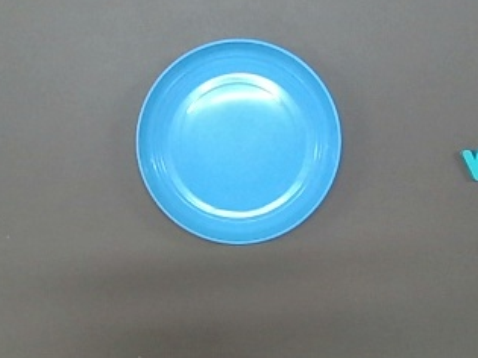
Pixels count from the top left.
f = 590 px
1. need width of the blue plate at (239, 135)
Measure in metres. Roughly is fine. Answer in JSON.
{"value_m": 0.20}
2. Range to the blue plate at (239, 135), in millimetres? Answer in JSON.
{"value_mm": 583}
